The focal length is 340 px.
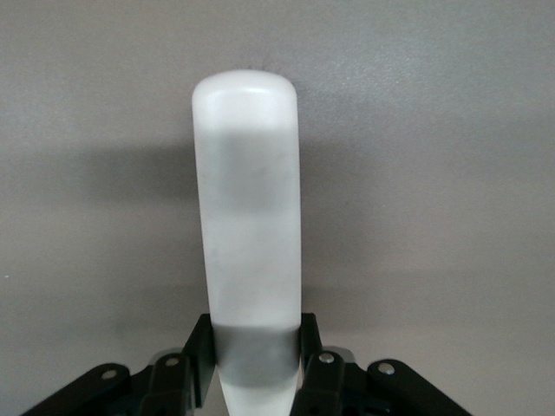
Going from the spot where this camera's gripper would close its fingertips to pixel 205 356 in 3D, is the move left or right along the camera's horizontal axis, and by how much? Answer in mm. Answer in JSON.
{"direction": "left", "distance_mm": 19}

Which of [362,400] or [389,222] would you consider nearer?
[362,400]

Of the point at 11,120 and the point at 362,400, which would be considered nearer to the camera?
the point at 362,400

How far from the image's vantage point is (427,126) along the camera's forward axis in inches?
6.18

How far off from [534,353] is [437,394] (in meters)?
0.135

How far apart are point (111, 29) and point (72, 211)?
9.1cm

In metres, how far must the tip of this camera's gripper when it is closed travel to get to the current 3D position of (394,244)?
0.081

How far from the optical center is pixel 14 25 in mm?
151

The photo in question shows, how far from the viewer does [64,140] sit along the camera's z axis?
16.4 centimetres

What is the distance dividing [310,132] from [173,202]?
0.251 ft

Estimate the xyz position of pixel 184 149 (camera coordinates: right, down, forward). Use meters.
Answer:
(-0.046, -0.029, 0.163)

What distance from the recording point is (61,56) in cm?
15.4

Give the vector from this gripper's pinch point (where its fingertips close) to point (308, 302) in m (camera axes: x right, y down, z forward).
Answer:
(0.026, -0.009, 0.017)

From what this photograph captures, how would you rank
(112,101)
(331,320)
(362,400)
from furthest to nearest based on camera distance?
1. (331,320)
2. (112,101)
3. (362,400)

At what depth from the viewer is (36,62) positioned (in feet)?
0.509

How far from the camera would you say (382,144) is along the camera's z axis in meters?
0.160

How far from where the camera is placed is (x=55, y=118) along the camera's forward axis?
0.528 ft

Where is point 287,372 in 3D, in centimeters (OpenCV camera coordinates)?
(0.3, 7.0, 14.2)

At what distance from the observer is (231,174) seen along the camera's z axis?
0.393 ft

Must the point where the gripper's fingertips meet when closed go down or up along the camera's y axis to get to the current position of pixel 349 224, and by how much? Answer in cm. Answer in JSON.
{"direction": "up", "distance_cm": 5.2}

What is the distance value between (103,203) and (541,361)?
0.830 feet

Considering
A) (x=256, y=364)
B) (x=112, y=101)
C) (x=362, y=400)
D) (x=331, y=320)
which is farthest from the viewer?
(x=331, y=320)

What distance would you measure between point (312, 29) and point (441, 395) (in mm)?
147

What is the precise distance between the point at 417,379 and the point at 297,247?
0.061 m

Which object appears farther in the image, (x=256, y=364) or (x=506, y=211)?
(x=506, y=211)

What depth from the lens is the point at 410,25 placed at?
0.147m

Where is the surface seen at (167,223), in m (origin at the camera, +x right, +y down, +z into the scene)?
(-0.058, 0.007, 0.172)
